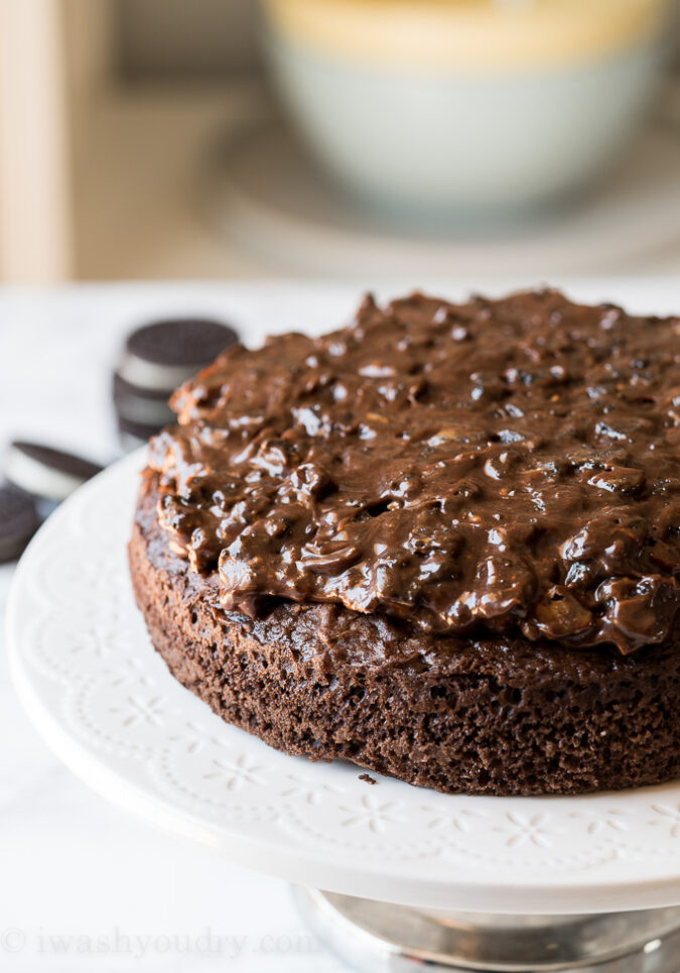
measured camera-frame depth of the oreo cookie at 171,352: 28.0 inches
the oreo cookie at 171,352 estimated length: 1.8 inches
